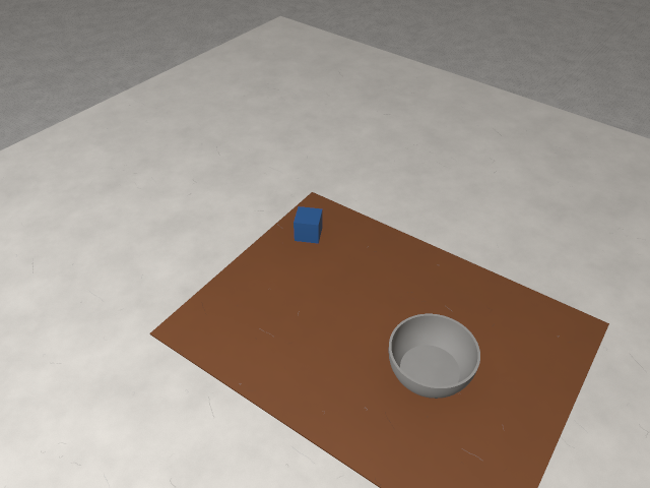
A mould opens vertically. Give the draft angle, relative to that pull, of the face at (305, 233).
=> 0 deg
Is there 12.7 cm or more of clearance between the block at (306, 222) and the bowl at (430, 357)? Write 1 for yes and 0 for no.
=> 1
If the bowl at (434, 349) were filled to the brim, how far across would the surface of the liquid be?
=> 9.2 cm
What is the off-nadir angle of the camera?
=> 46 deg
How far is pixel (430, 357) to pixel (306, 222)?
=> 25.1 cm
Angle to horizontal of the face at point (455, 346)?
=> 62 deg
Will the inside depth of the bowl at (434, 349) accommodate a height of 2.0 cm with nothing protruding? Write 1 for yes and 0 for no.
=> 1
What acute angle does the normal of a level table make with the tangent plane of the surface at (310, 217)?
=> 90 deg
